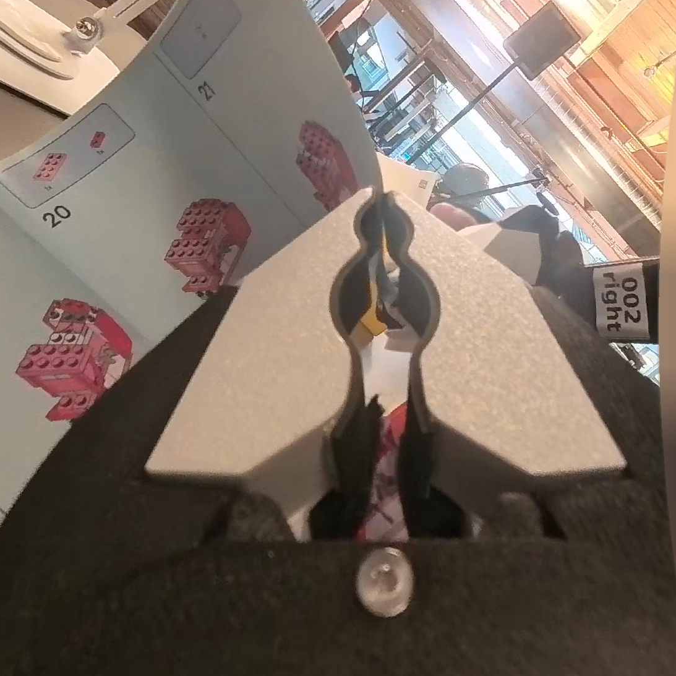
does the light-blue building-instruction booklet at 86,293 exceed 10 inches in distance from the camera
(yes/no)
no

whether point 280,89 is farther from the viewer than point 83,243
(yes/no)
no

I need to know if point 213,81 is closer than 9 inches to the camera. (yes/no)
yes

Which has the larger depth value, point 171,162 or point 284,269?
The farther one is point 171,162.

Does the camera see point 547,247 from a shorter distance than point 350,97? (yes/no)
no

